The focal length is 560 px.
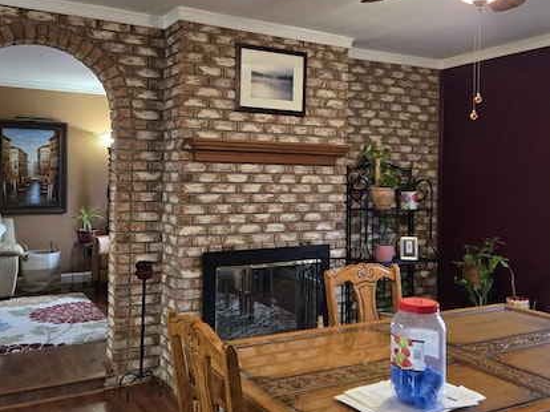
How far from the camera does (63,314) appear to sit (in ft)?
18.3

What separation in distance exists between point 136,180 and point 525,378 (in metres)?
2.77

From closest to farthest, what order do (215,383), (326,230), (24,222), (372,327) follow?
(215,383) < (372,327) < (326,230) < (24,222)

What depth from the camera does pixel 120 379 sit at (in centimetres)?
388

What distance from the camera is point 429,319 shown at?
1561 mm

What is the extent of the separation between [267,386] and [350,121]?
324cm

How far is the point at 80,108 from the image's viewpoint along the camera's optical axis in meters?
7.23

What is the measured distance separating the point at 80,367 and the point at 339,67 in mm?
2849

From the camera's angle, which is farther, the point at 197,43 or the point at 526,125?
the point at 526,125

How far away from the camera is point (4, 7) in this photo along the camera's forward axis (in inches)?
135

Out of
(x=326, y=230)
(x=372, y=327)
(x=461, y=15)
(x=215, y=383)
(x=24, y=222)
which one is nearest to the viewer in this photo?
(x=215, y=383)

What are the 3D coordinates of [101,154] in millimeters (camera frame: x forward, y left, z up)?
(7418, 2257, 673)

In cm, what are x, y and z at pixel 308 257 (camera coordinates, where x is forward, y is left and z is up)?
(410, -25, -37)

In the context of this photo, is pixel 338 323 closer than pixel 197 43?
Yes

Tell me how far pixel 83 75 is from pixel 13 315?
8.72 feet

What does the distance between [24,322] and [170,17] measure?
3205mm

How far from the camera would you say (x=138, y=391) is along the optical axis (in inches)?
150

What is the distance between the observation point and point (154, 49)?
388 centimetres

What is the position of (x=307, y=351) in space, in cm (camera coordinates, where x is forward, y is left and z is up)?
(213, -12, -54)

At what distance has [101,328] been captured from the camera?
16.6 feet

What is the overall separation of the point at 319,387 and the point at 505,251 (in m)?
3.26

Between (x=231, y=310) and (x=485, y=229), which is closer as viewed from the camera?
(x=231, y=310)

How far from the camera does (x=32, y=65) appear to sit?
591cm
